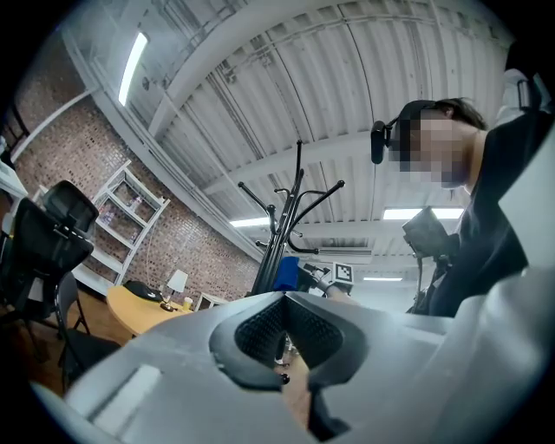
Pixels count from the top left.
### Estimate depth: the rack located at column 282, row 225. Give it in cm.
~40.7 cm

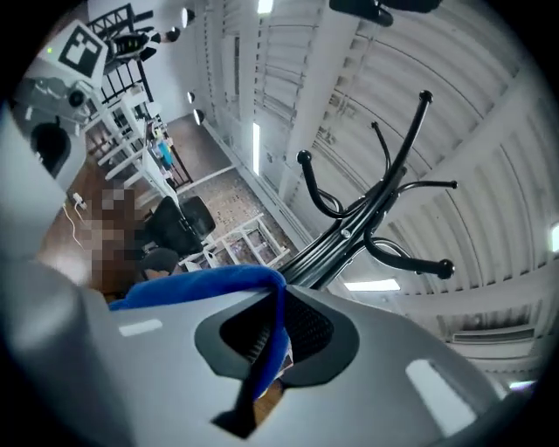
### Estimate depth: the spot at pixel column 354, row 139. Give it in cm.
~140.4 cm

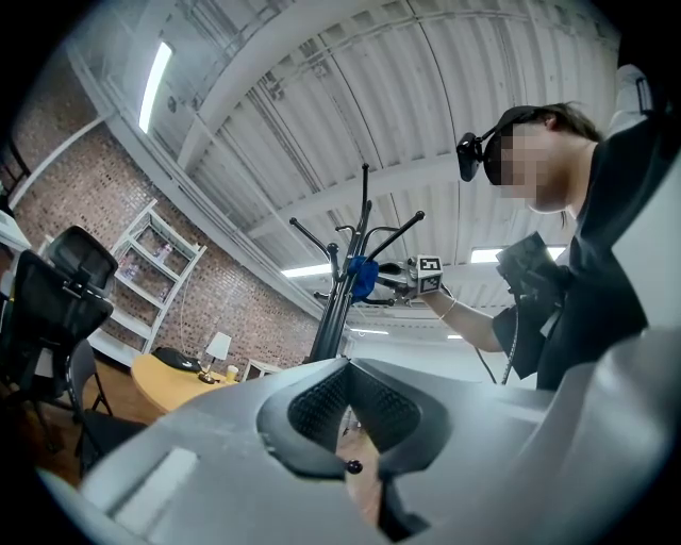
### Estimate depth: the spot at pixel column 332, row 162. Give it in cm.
~155.1 cm

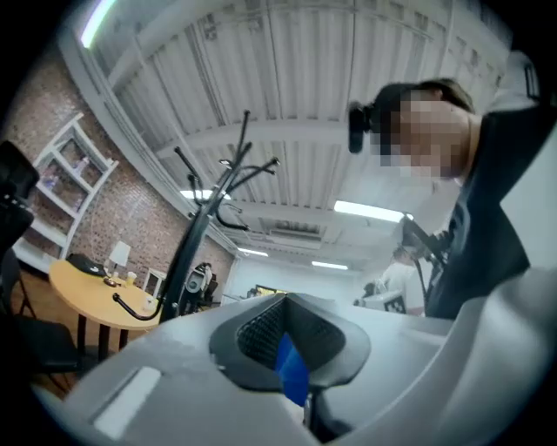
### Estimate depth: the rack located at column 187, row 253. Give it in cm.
~28.7 cm

